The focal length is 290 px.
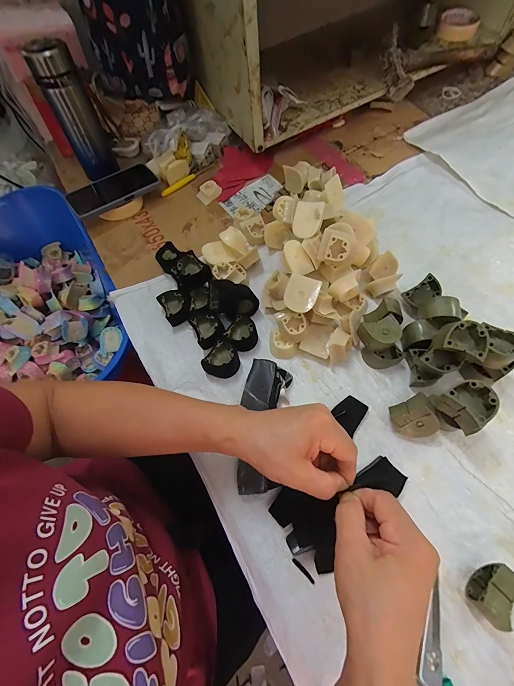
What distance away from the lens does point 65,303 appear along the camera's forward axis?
604 millimetres

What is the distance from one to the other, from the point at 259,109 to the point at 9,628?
662 mm

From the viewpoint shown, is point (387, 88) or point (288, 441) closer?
point (288, 441)

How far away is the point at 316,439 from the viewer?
250 mm

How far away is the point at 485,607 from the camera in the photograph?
0.26m

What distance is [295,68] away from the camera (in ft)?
2.13

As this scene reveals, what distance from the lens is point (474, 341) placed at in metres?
0.33

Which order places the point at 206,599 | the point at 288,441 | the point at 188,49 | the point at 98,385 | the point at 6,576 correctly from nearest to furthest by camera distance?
the point at 6,576 → the point at 288,441 → the point at 98,385 → the point at 206,599 → the point at 188,49

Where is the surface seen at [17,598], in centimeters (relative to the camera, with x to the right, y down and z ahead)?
(-13.1, 13.9, 16.1)

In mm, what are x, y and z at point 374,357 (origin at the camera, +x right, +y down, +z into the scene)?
(156, 20, 391)

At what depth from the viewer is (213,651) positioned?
0.35 meters

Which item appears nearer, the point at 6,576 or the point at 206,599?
the point at 6,576

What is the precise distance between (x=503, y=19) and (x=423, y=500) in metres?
0.95

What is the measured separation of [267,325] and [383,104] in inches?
22.62

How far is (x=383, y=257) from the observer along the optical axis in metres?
0.44

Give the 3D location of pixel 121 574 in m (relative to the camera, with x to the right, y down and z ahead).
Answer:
(-0.096, 0.164, 0.209)

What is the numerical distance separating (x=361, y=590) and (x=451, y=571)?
6.88 inches

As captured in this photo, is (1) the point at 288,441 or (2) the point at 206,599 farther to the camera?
(2) the point at 206,599

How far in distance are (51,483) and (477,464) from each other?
0.43 m

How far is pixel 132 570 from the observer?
21.9 centimetres

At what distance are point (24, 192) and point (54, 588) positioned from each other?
0.83m

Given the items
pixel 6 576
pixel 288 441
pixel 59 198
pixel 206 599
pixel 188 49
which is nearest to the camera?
pixel 6 576

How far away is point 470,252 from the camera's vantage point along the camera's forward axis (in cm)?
45.8
